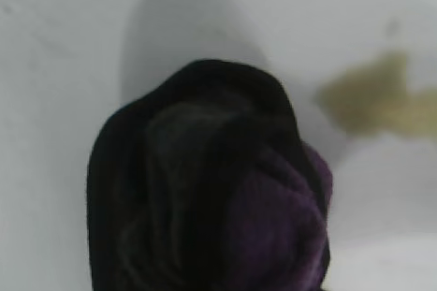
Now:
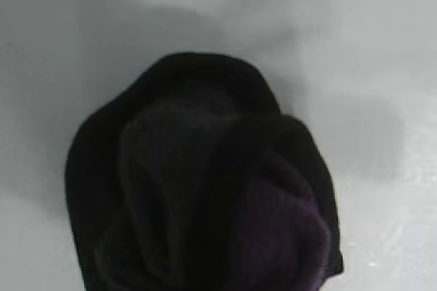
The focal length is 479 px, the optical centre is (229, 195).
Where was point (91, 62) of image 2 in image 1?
out of view
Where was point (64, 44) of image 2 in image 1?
out of view
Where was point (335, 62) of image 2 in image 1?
out of view
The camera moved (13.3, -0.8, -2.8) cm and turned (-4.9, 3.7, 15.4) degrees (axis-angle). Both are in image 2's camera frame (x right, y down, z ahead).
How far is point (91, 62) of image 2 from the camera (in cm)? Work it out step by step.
In image 1: out of view, so can't triangulate
Depth by eye ≈ 15.6 cm
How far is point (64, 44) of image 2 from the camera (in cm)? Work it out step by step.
In image 1: out of view, so can't triangulate
Depth by eye ≈ 15.5 cm
